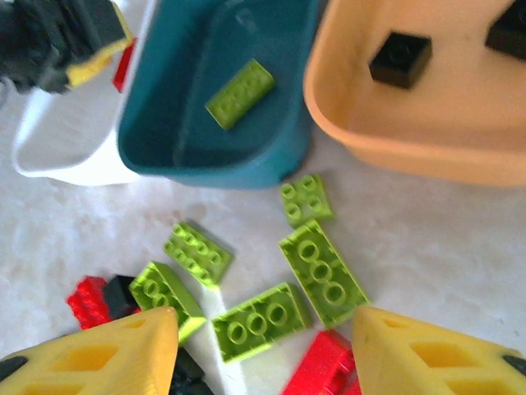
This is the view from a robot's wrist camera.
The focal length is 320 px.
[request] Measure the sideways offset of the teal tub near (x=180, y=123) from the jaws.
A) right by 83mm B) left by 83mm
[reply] B
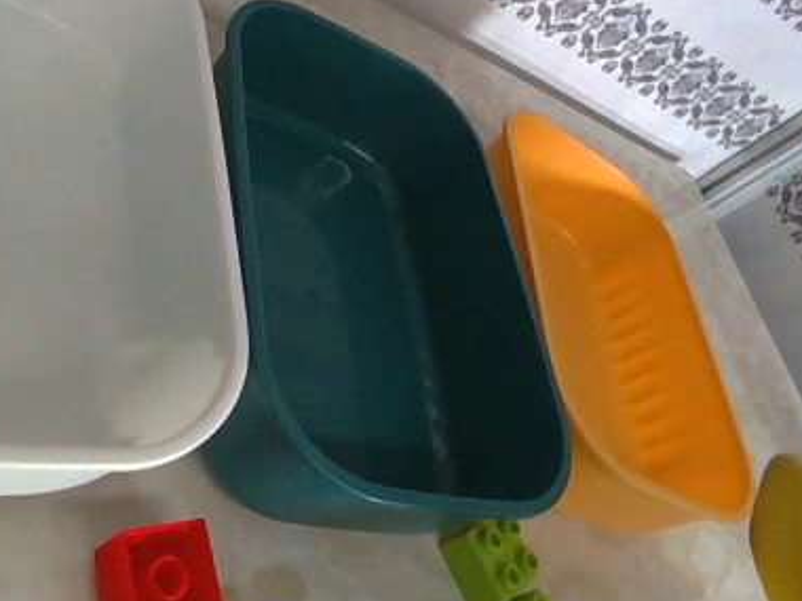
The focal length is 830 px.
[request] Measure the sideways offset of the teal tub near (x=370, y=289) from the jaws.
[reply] Right by 15mm
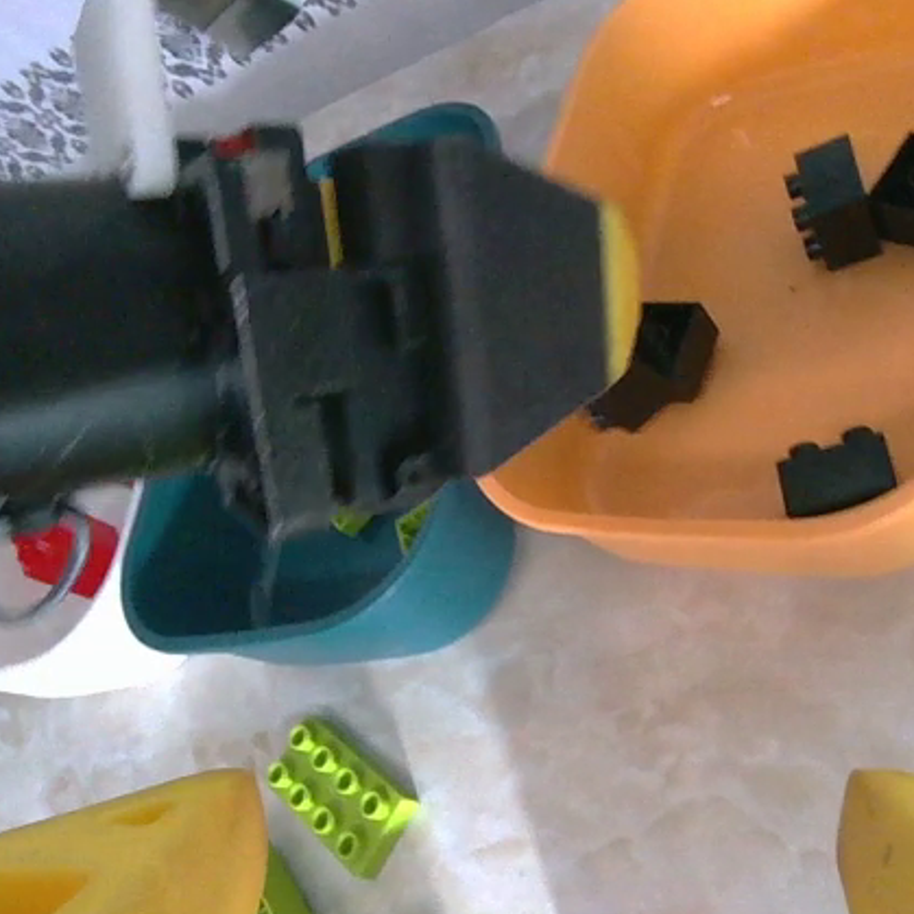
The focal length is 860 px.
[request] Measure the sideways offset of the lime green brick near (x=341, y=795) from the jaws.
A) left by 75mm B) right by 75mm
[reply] A
